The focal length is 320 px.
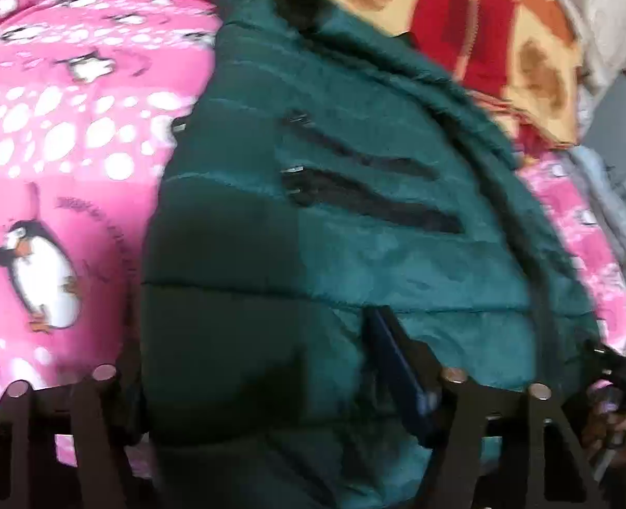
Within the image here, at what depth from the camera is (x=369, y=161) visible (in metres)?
0.17

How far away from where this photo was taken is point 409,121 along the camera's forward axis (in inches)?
9.25

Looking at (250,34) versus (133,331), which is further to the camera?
(250,34)

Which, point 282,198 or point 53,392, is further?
point 282,198

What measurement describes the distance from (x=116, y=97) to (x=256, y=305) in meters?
0.14

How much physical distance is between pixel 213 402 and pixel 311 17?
0.28 meters

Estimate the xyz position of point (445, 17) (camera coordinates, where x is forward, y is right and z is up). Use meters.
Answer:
(0.447, 0.267, 0.434)

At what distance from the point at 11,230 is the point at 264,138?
0.12 meters

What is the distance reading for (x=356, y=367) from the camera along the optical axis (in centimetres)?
10.2

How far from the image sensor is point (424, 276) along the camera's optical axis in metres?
0.14

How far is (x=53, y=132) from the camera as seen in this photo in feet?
0.37

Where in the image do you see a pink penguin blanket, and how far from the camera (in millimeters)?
[22, 153], 101 millimeters

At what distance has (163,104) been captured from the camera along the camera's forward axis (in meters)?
0.14

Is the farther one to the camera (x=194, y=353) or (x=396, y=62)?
(x=396, y=62)

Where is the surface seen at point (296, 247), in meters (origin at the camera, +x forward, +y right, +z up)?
(0.111, -0.006, 0.002)

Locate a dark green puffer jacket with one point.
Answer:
[364,226]

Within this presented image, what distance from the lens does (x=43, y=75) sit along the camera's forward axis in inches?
4.90

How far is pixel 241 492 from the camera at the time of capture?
0.220 ft

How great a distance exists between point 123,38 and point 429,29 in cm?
51.4
